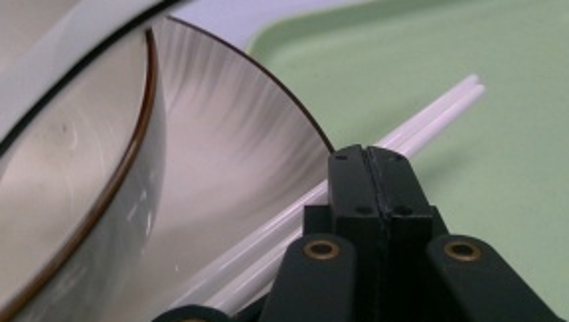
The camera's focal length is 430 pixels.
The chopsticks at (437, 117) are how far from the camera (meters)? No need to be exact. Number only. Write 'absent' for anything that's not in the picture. 0.17
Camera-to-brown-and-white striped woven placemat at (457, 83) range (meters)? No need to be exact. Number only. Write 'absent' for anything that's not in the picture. absent
